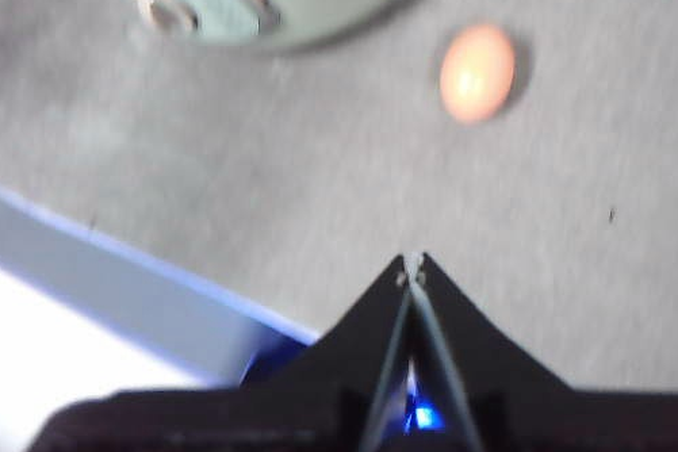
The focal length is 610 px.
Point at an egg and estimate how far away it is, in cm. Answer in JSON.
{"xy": [477, 73], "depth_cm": 34.9}
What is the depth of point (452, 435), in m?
0.08
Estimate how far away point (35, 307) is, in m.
0.42
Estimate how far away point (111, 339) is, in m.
0.40
